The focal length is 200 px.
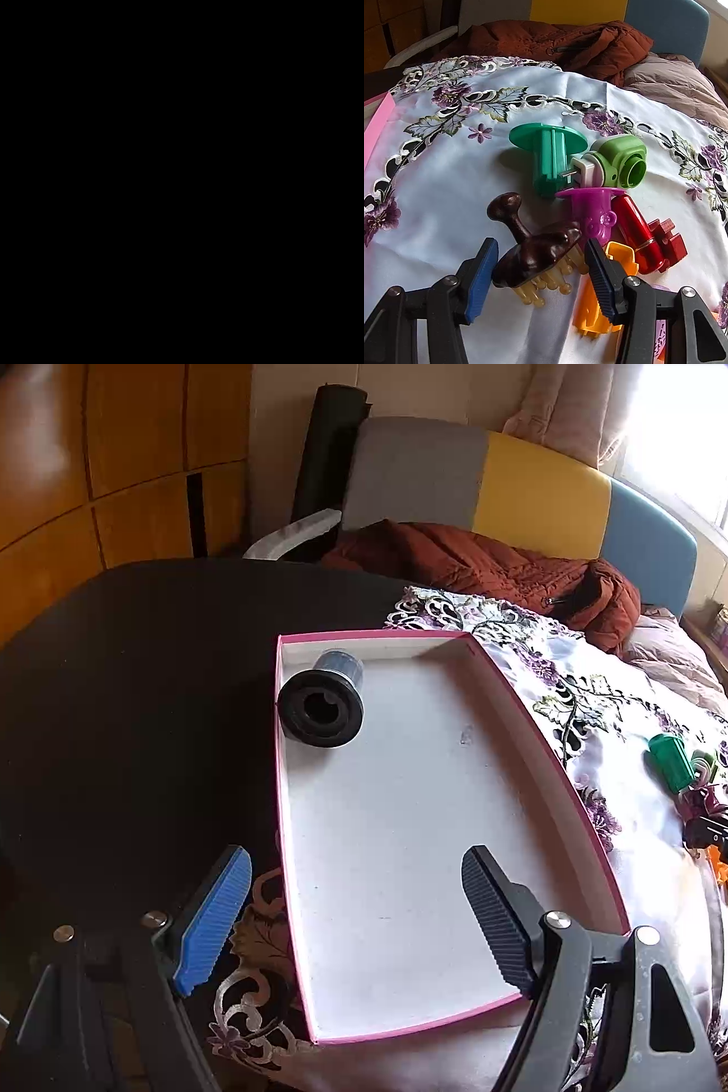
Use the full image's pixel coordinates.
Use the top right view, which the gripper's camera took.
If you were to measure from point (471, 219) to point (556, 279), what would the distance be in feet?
0.294

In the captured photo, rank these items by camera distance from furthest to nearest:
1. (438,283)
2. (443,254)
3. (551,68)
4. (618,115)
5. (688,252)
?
(551,68)
(618,115)
(688,252)
(443,254)
(438,283)

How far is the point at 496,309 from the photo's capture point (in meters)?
0.118

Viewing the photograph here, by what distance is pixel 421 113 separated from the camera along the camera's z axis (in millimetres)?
228

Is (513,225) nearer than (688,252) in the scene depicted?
Yes

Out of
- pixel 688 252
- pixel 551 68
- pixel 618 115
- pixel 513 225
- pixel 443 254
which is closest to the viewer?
pixel 513 225

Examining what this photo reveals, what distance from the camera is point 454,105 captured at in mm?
243

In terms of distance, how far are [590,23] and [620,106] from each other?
61.0 cm

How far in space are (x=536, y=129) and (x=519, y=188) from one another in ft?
0.184

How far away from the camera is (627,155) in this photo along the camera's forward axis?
153 mm

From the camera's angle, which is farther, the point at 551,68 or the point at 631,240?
the point at 551,68

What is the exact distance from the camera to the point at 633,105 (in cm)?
28.4

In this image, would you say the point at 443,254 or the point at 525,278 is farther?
the point at 443,254

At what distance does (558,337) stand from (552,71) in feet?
1.235

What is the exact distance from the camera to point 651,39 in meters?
0.496

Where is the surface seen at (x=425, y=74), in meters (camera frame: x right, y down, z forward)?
(-0.230, -0.210, 0.290)

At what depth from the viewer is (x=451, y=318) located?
51 millimetres

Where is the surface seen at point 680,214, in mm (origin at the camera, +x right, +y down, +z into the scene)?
(150, 34, 183)

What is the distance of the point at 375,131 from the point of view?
7.50 inches

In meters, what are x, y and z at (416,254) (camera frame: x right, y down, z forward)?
(-0.105, 0.058, 0.129)

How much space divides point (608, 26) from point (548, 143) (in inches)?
23.25

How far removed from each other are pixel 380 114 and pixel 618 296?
0.327 meters

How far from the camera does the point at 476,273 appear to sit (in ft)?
0.258
